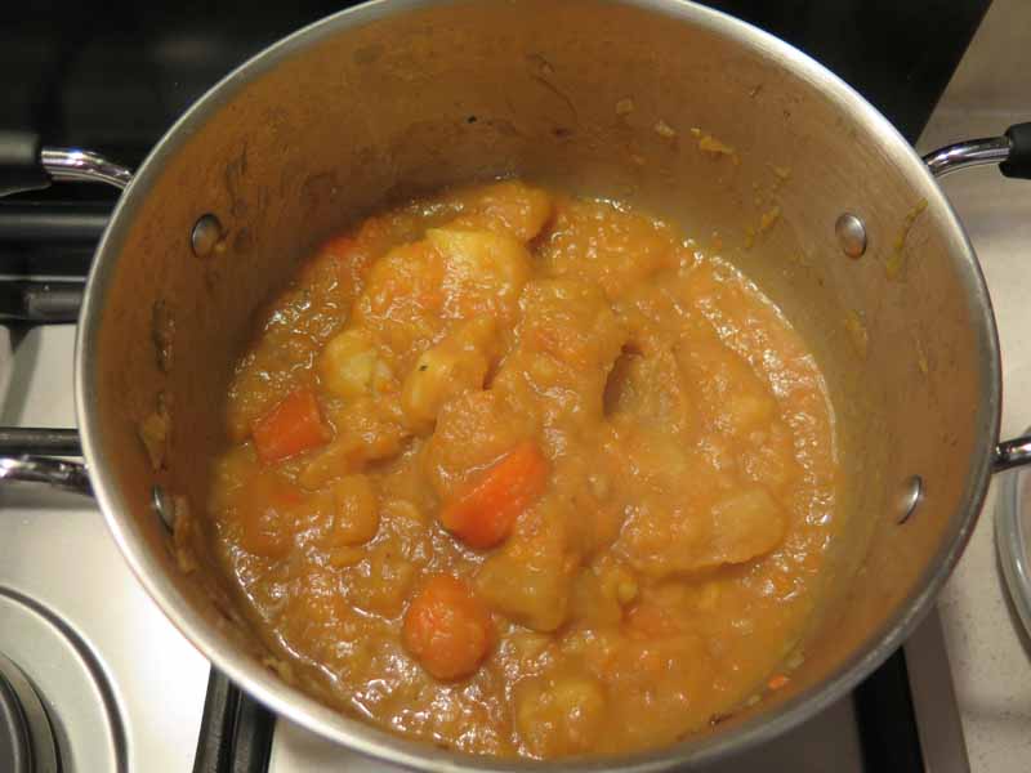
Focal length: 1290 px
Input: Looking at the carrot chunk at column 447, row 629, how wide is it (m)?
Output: I'd say 0.029 meters.
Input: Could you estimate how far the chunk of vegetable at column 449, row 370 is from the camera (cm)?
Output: Somewhere near 42.8 centimeters.
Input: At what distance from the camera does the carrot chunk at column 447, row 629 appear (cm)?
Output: It's 40.5 centimeters away.
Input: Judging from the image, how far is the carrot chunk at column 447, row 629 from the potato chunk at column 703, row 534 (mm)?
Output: Around 91 millimeters, point to point.
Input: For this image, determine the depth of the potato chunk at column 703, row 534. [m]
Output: About 0.428 meters from the camera.
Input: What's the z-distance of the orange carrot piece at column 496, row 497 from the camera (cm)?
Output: Its depth is about 41.7 centimeters.
